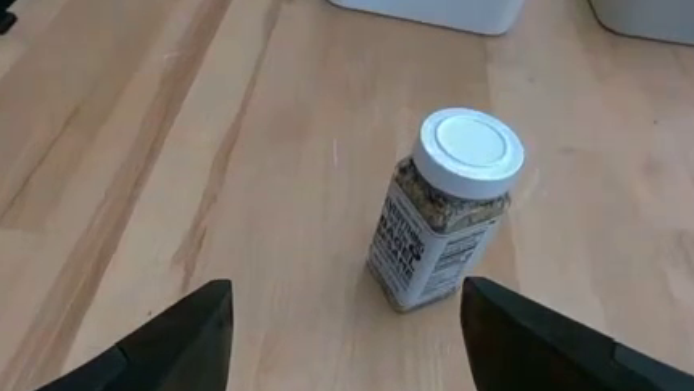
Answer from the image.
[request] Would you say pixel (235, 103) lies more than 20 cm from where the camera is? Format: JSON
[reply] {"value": true}
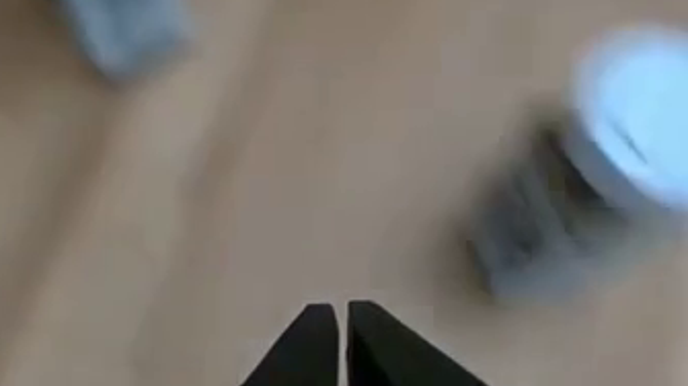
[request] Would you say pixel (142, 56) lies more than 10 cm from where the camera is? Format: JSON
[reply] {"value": true}
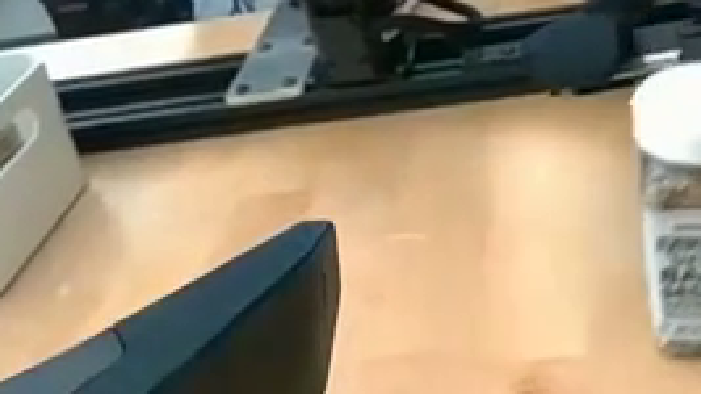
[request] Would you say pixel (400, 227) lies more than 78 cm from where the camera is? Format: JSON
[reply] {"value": false}
